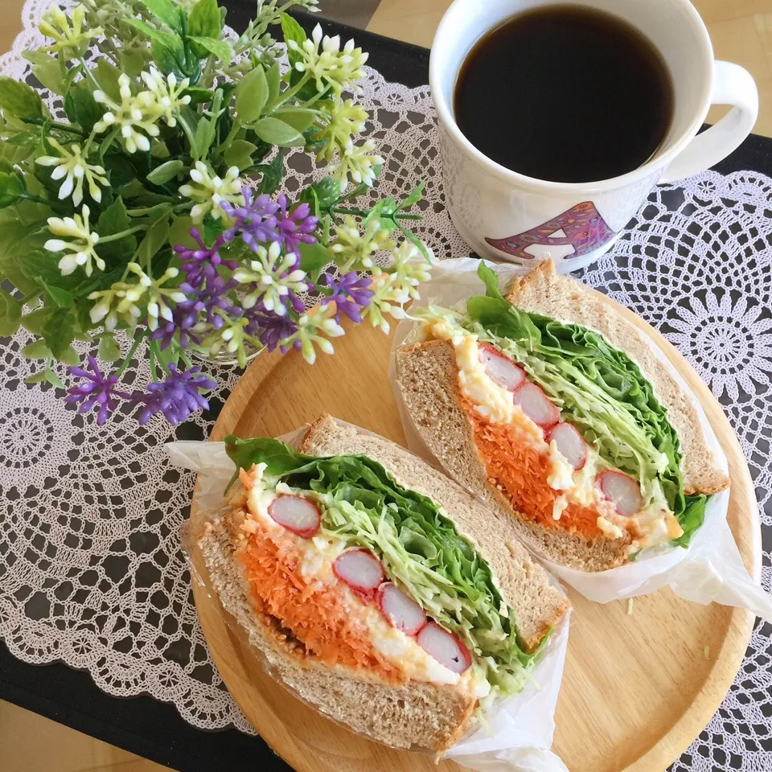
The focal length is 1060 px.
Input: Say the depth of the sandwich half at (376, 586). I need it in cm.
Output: 36.1 centimeters
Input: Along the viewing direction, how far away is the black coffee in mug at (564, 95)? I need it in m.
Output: 0.373 meters
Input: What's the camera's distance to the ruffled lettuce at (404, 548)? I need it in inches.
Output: 14.3 inches
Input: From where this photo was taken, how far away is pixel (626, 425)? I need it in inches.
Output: 14.5 inches
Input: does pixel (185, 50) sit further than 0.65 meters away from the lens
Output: no
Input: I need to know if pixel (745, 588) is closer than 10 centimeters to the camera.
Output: no
